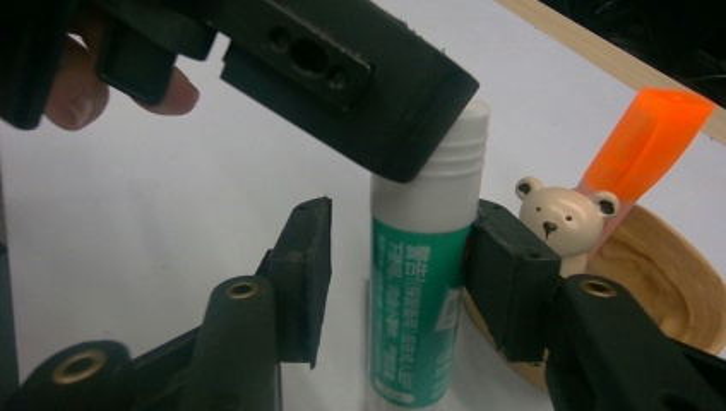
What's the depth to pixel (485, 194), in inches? 10.3 in, roughly.
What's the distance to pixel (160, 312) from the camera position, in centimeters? Approximately 19.8 cm.
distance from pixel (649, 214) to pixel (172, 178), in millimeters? The distance is about 270 mm.
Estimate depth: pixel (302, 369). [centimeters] It's about 18.7 cm away.
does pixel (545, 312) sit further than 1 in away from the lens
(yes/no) Yes
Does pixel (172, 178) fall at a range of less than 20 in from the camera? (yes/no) Yes
